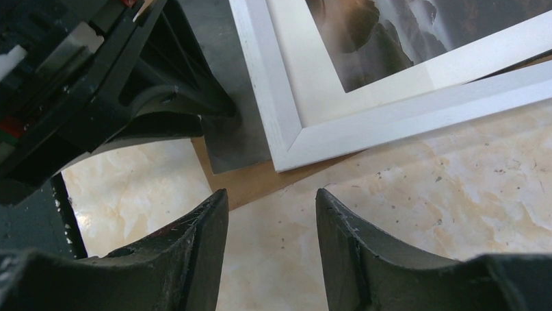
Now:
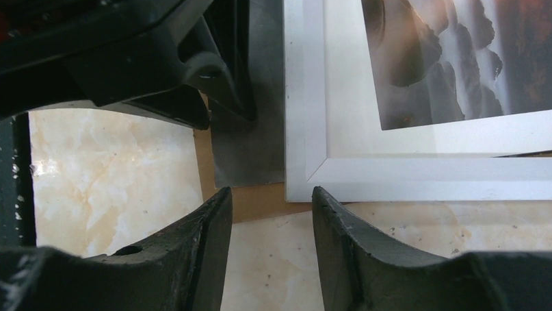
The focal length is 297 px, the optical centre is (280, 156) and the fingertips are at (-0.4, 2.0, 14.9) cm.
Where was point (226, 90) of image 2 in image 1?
[192, 103]
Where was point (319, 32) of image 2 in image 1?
[267, 25]
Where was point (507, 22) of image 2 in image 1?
out of view
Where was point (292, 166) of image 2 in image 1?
[273, 143]
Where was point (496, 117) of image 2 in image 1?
[442, 55]
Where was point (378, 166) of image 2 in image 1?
[346, 123]
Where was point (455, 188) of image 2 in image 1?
[416, 122]
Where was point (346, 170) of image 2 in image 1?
[320, 133]
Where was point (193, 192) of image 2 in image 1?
[202, 185]
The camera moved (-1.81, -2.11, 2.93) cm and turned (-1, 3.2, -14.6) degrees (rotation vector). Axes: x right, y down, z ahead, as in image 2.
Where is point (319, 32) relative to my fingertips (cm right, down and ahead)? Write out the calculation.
Match in image 1: (267, 25)
Lens distortion: small
Without the rotation = (267, 25) rotated by (1, -3.2, 14.6) degrees = (285, 18)
Disparity in x = 285 − 319 = -34 px
Pixels from centre = 285 − 280 = 5 px
Depth = (focal length × move right − pixels from centre × move ahead) ÷ disparity = (297 × (-1.81) − 5 × 2.93) ÷ (-34) = (-537.57 − 14.65) ÷ (-34) = -552.22 ÷ (-34) = 16.2 cm
Right of the camera = (x − centre x) × depth ÷ focal length = (319 − 280) × 16.2 ÷ 297 = 2.1 cm
Down from the camera = (y − centre y) × depth ÷ focal length = (32 − 156) × 16.2 ÷ 297 = -6.8 cm
From the fingertips = (right, down, depth) − fingertips = (2.1, -6.8, 16.2) − (-0.4, 2.0, 14.9) = (2.5, -8.8, 1.3) cm
Between the fingers? no
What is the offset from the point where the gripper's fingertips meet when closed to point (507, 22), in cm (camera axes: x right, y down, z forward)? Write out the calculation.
Match in image 1: out of view, so can't triangulate
Depth by eye ≈ 19.1 cm
Right of the camera ≈ 14.8 cm
Down from the camera ≈ -8.8 cm
From the fingertips = (right, down, depth) − fingertips = (14.8, -8.8, 19.1) − (-0.4, 2.0, 14.9) = (15.2, -10.8, 4.2) cm
Between the fingers? no
